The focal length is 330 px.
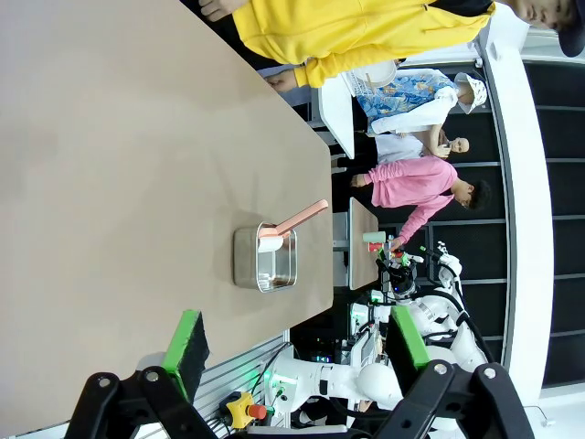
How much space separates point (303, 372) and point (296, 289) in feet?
1.028

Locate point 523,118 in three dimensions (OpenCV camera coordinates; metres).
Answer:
(3.425, -1.573, 3.893)

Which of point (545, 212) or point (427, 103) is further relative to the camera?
point (545, 212)

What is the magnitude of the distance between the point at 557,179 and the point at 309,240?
14.954ft

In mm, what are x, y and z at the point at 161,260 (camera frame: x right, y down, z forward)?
(-175, 47, 421)

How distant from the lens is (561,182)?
3539 mm

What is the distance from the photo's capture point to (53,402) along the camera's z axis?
240 mm

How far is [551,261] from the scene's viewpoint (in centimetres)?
347.9

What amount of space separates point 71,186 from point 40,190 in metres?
0.039

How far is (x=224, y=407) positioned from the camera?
2.407 feet

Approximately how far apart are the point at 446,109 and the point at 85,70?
2016mm

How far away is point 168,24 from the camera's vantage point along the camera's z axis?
0.420 metres

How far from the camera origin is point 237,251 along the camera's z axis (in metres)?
0.576

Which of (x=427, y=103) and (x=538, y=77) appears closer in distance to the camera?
(x=427, y=103)

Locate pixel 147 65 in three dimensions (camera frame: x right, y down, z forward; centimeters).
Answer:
(-19.8, -21.8, 38.9)

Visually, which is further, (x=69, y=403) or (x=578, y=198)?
(x=578, y=198)

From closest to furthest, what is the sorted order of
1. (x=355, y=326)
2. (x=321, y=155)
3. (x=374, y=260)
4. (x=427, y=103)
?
(x=321, y=155), (x=427, y=103), (x=355, y=326), (x=374, y=260)

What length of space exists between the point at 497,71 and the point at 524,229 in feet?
8.175

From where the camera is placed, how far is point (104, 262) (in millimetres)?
333

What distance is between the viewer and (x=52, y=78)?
0.258m

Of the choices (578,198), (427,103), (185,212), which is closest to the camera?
(185,212)

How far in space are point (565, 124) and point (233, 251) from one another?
5.310 meters

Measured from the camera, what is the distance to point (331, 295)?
115.2 centimetres
